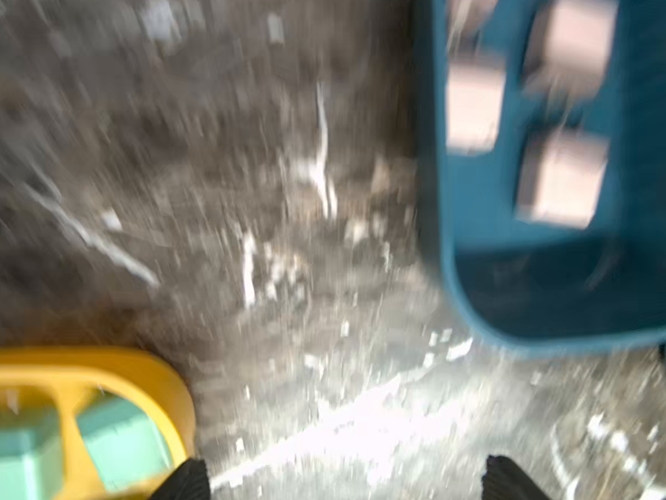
> Depth to point 246,294, please. Measure in m. Just the number.
0.233
> How far are point 626,38 and point 338,472 from each other, in m? Just the number.
0.327
> depth from camera for point 338,472
Measure in m. Just the number.
0.243
> Please report the distance between the lens and point 202,247. Measure in m. Just the number.
0.229
